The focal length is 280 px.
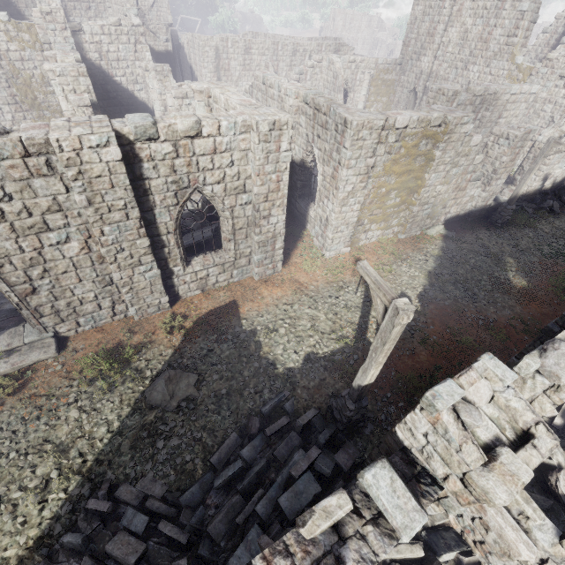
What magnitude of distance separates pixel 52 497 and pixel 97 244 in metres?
6.45

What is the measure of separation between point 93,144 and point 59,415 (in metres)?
7.35

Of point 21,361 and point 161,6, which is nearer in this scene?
point 21,361

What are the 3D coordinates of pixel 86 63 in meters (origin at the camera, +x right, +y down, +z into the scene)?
(-13.88, -15.51, 19.97)

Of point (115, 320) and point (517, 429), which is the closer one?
point (517, 429)

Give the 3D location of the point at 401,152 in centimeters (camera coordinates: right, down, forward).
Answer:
(498, -546, 1185)

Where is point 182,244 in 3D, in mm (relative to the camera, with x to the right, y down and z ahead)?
(-3605, -1350, 10164)

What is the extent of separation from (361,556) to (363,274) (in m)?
4.25

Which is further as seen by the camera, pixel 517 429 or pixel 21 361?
pixel 21 361

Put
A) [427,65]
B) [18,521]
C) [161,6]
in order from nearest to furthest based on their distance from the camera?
[18,521]
[427,65]
[161,6]

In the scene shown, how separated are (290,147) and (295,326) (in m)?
6.22

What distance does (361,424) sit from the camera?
7.95 metres

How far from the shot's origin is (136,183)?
26.1 ft

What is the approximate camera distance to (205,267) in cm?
1105

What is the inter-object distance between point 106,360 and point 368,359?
8.36 metres

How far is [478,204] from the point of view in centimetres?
1647

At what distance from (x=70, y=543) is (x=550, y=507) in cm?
913

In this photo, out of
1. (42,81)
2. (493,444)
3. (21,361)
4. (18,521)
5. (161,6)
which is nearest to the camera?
(493,444)

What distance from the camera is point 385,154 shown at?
11.6 meters

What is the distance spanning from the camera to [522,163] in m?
17.9

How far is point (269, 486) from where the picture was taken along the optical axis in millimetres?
6402

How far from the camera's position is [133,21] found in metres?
19.8

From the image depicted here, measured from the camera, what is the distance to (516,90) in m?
19.0
